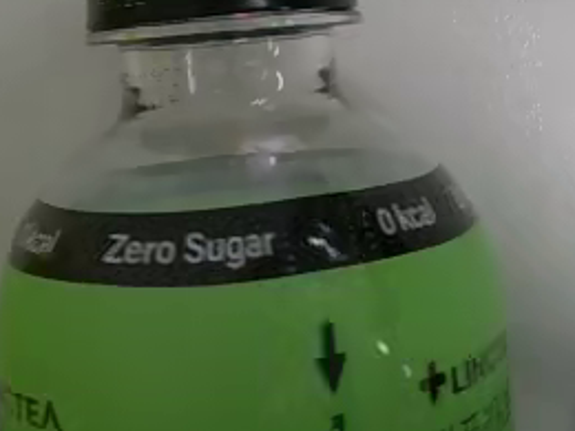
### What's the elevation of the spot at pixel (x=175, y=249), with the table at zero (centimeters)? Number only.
6.0

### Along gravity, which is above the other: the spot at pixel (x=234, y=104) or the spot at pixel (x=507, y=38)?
spot at pixel (x=234, y=104)

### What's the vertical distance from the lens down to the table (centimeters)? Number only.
13.6

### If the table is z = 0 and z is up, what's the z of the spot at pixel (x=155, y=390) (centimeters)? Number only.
6.5

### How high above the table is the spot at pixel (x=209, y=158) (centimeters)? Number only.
5.2

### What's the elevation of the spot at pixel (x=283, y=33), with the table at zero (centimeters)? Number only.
4.3

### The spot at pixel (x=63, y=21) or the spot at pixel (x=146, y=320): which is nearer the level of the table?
spot at pixel (x=63, y=21)

